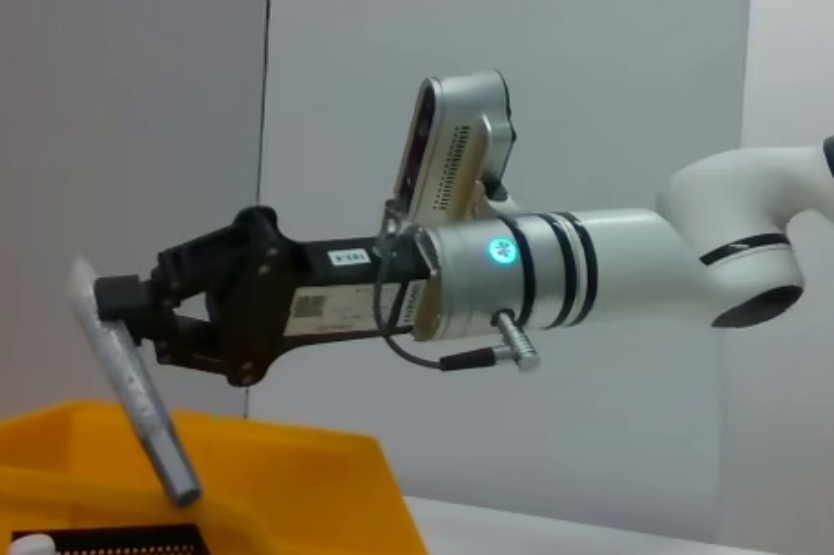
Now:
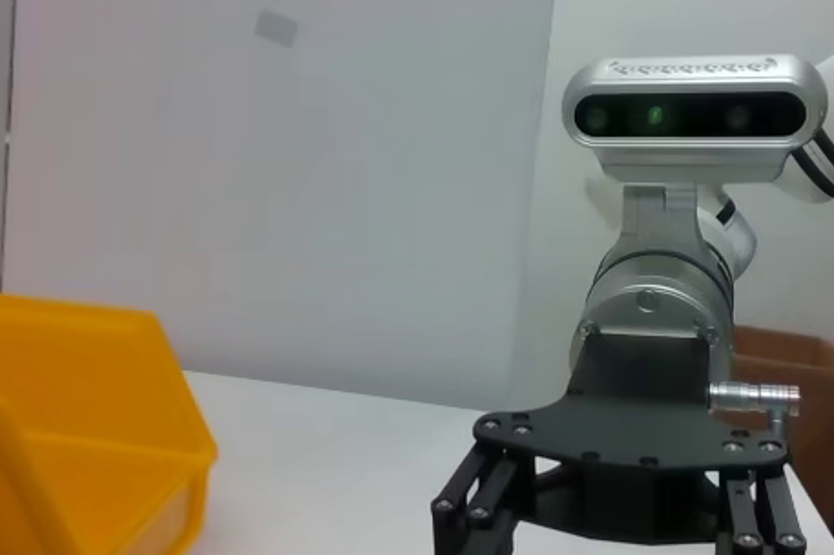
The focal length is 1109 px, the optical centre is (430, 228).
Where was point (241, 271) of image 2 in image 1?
[455, 400]
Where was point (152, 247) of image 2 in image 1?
[376, 379]
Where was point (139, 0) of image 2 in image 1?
[364, 160]
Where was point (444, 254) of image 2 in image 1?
[645, 384]
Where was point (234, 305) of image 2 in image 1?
[449, 433]
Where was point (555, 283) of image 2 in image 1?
[783, 413]
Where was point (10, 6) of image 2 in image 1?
[257, 171]
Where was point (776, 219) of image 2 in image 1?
out of view
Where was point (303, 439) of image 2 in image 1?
out of view
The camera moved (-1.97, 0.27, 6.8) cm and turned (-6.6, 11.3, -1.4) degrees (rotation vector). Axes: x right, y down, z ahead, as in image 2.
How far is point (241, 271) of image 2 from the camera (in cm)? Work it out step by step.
Match in image 1: (455, 400)
Lens distortion: small
Corrected for the turn = (455, 400) rotated by (6.6, -11.3, 1.4) degrees = (232, 270)
Shift in x = 232 - 241 = -9 px, too small to triangulate
Estimated depth ≈ 85.6 cm
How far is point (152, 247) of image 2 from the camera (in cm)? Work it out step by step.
Match in image 1: (376, 379)
Lens distortion: small
Corrected for the turn = (376, 379) rotated by (6.6, -11.3, 1.4) degrees = (151, 248)
Shift in x = 151 - 152 = -1 px, too small to triangulate
Estimated depth ≈ 86.0 cm
